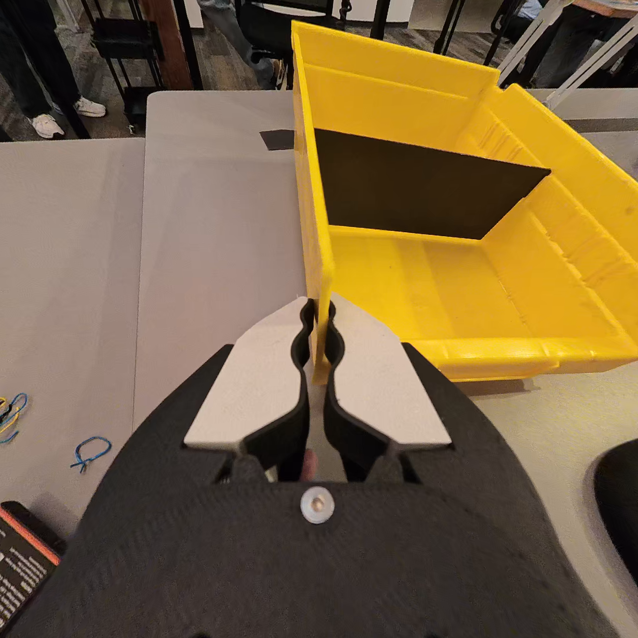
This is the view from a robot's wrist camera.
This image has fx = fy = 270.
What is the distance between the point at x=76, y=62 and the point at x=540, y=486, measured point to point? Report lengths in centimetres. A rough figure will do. Around 350cm.
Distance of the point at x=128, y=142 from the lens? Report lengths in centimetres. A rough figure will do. Around 42cm.
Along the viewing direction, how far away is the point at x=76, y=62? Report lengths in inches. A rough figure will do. It's 82in away.
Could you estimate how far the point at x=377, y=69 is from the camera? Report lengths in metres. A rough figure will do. Roughly 0.24m.
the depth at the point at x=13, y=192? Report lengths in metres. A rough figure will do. 0.33m, roughly.
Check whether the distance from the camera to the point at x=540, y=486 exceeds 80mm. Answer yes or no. Yes
